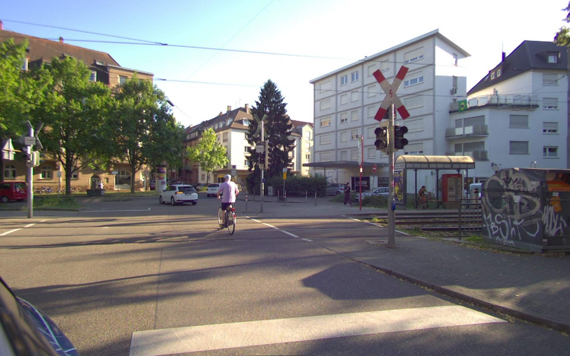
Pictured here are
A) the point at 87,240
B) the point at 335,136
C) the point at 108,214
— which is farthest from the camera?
the point at 335,136

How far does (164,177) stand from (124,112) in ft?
40.2

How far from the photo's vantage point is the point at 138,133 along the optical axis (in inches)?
1417

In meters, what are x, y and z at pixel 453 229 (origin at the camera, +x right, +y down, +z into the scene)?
(6.13, 1.82, 10.51)

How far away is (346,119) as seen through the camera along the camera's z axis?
162ft

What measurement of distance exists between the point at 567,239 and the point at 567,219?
401 mm

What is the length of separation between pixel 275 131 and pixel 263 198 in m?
9.57

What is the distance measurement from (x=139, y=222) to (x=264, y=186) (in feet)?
80.2

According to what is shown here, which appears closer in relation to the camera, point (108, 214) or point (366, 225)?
point (366, 225)

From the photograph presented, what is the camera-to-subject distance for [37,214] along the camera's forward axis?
562 inches

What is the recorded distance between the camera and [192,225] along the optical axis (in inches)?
404

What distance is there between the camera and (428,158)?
1607 cm

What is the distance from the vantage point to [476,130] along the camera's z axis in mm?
34605

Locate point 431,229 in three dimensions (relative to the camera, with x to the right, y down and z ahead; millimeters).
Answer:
(5321, 1809, 10466)

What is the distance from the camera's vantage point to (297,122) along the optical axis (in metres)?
76.1

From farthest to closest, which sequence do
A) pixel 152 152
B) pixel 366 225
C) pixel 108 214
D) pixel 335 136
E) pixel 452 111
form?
pixel 335 136
pixel 452 111
pixel 152 152
pixel 108 214
pixel 366 225

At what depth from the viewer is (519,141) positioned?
3423cm

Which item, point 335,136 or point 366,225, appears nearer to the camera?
point 366,225

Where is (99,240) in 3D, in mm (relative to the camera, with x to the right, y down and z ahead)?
(-4790, 1622, 7821)

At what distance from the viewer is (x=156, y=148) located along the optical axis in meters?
33.3

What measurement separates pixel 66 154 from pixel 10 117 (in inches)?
746

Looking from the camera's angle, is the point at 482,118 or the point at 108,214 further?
the point at 482,118

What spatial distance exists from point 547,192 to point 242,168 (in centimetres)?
5631
